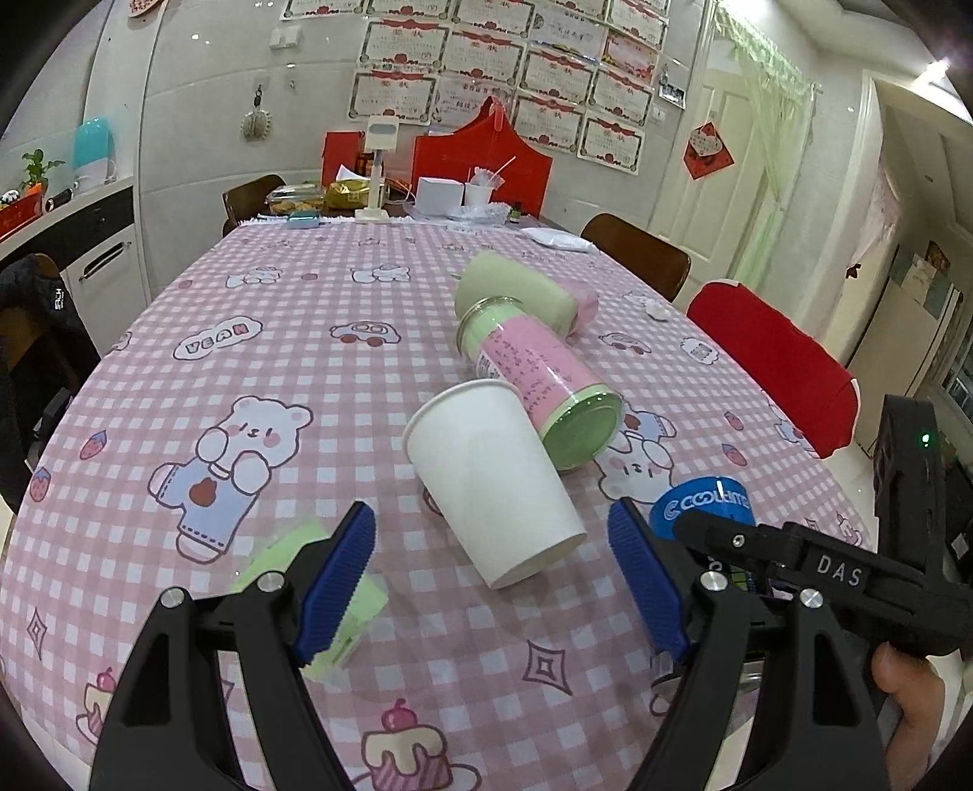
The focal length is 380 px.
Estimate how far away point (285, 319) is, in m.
0.334
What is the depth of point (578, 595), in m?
0.180
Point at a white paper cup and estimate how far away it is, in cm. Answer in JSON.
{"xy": [474, 449], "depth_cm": 17.0}
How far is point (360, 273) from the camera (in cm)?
45.1
